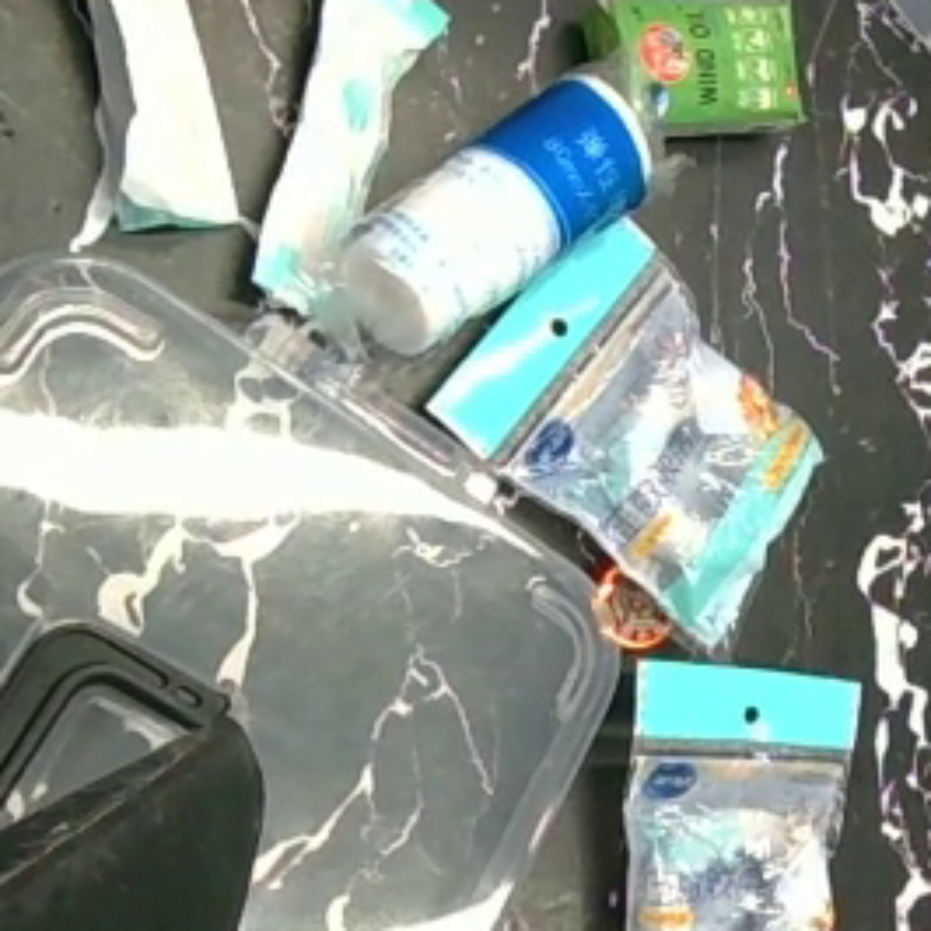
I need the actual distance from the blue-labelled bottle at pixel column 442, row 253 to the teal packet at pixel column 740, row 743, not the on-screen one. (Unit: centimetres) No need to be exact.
About 15 centimetres apart.

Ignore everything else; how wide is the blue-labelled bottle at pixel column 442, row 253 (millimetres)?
It's about 32 millimetres across.

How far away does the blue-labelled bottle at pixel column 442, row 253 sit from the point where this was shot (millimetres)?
The camera is 301 millimetres from the blue-labelled bottle at pixel column 442, row 253.

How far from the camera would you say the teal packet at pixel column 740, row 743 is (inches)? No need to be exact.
Approximately 14 inches.

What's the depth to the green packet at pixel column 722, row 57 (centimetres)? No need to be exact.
The green packet at pixel column 722, row 57 sits about 36 centimetres away.

